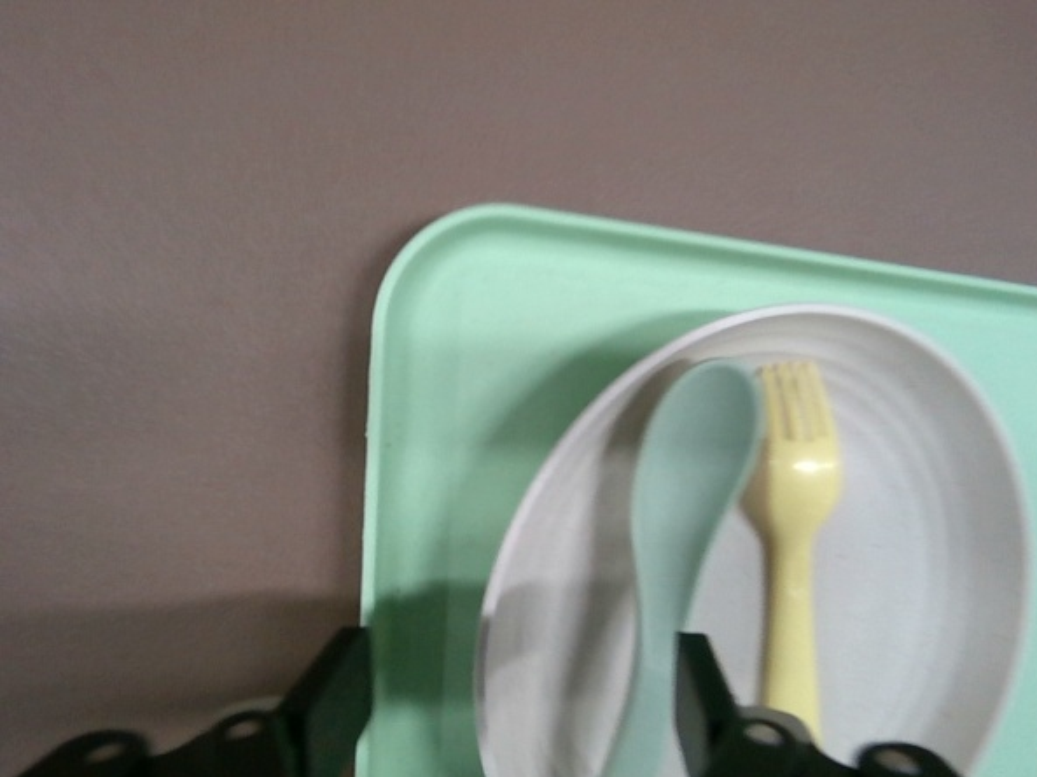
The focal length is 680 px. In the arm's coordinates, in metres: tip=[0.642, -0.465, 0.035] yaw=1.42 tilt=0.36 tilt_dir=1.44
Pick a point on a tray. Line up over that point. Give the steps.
Tray: at (515, 310)
Where the gripper would land: (505, 659)
Gap right in the image ≈ 0.009 m
Gap up in the image ≈ 0.092 m
Image right, in the arm's axes = (cos(yaw), sin(yaw)) = (cos(1.42), sin(1.42)) = (0.150, 0.989)
Image up, in the arm's axes = (-sin(yaw), cos(yaw)) = (-0.989, 0.150)
Move = gap right × image right + gap up × image up = 0.009 × (0.150, 0.989) + 0.092 × (-0.989, 0.150) = (-0.090, 0.023) m
Target = tip + move = (0.642, -0.465) + (-0.090, 0.023) = (0.552, -0.442) m
Distance to move = √((-0.090)² + 0.023²) = 0.093 m
Lined up before the move (within 0.02 m)? 0.093 ≥ 0.02, so no
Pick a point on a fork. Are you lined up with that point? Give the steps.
Fork: at (791, 497)
Where the gripper would land: (505, 659)
Gap right in the image ≈ 0.084 m
Gap up in the image ≈ 0.037 m
Image right, in the arm's axes = (cos(yaw), sin(yaw)) = (cos(1.42), sin(1.42)) = (0.150, 0.989)
Image up, in the arm's axes = (-sin(yaw), cos(yaw)) = (-0.989, 0.150)
Move = gap right × image right + gap up × image up = 0.084 × (0.150, 0.989) + 0.037 × (-0.989, 0.150) = (-0.024, 0.089) m
Target = tip + move = (0.642, -0.465) + (-0.024, 0.089) = (0.618, -0.376) m
Distance to move = √((-0.024)² + 0.089²) = 0.092 m
Lined up (within 0.02 m)? 0.092 ≥ 0.02, so no
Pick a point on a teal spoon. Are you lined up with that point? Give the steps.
Teal spoon: at (705, 429)
Where the gripper would land: (505, 659)
Gap right in the image ≈ 0.050 m
Gap up in the image ≈ 0.060 m
Image right, in the arm's axes = (cos(yaw), sin(yaw)) = (cos(1.42), sin(1.42)) = (0.150, 0.989)
Image up, in the arm's axes = (-sin(yaw), cos(yaw)) = (-0.989, 0.150)
Move = gap right × image right + gap up × image up = 0.050 × (0.150, 0.989) + 0.060 × (-0.989, 0.150) = (-0.052, 0.058) m
Target = tip + move = (0.642, -0.465) + (-0.052, 0.058) = (0.590, -0.407) m
Distance to move = √((-0.052)² + 0.058²) = 0.078 m
Lined up (within 0.02 m)? 0.078 ≥ 0.02, so no
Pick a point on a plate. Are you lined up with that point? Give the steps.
Plate: at (922, 546)
Where the gripper would land: (505, 659)
Gap right in the image ≈ 0.150 m
Gap up in the image ≈ 0.013 m
Image right, in the arm's axes = (cos(yaw), sin(yaw)) = (cos(1.42), sin(1.42)) = (0.150, 0.989)
Image up, in the arm's axes = (-sin(yaw), cos(yaw)) = (-0.989, 0.150)
Move = gap right × image right + gap up × image up = 0.150 × (0.150, 0.989) + 0.013 × (-0.989, 0.150) = (0.010, 0.150) m
Target = tip + move = (0.642, -0.465) + (0.010, 0.150) = (0.652, -0.315) m
Distance to move = √(0.010² + 0.150²) = 0.150 m
Lined up (within 0.02 m)? 0.150 ≥ 0.02, so no
